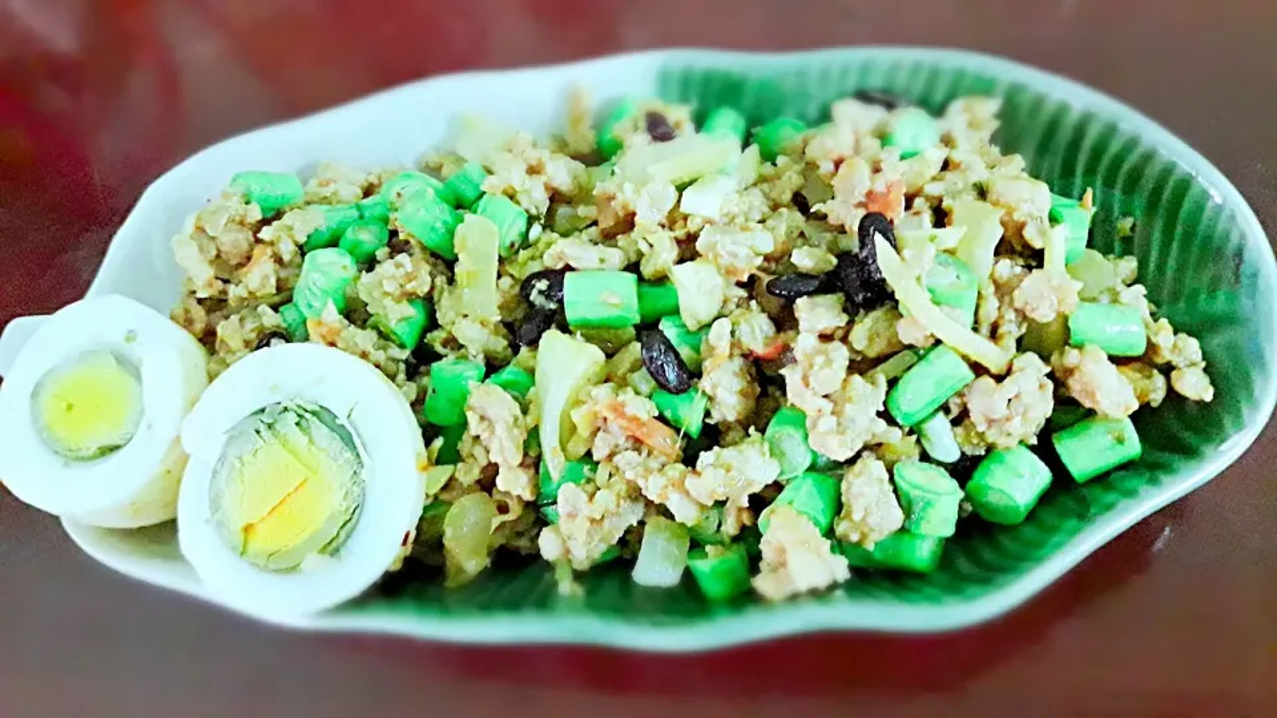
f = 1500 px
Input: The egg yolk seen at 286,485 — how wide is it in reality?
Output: Best guess: 2.4 centimetres.
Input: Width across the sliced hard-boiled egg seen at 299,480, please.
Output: Maybe 4.1 centimetres.
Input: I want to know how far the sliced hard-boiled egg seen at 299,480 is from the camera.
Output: Roughly 24.7 centimetres from the viewpoint.
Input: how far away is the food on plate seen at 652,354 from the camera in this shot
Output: About 25.4 centimetres from the camera.
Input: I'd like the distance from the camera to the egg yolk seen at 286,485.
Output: Maybe 24.7 centimetres.
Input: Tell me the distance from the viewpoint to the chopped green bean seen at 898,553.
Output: Maybe 25.1 centimetres.
